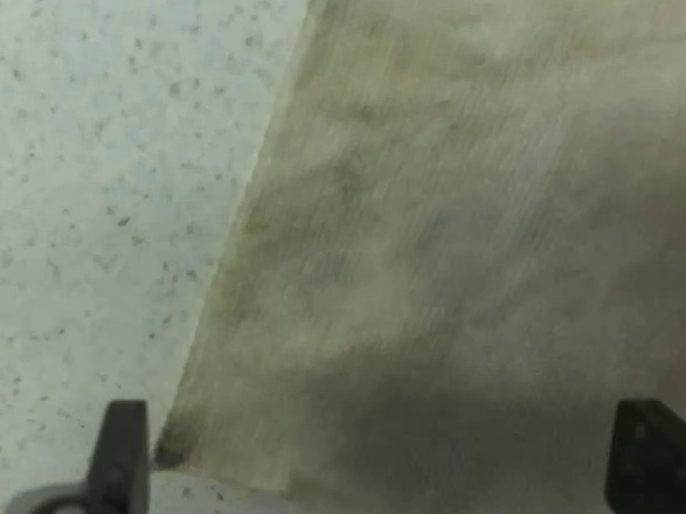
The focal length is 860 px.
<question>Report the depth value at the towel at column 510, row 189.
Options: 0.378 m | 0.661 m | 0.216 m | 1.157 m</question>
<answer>0.216 m</answer>
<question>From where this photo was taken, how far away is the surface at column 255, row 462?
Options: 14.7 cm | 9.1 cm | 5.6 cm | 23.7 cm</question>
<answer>23.7 cm</answer>
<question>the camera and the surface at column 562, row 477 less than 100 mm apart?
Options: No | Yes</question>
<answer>No</answer>
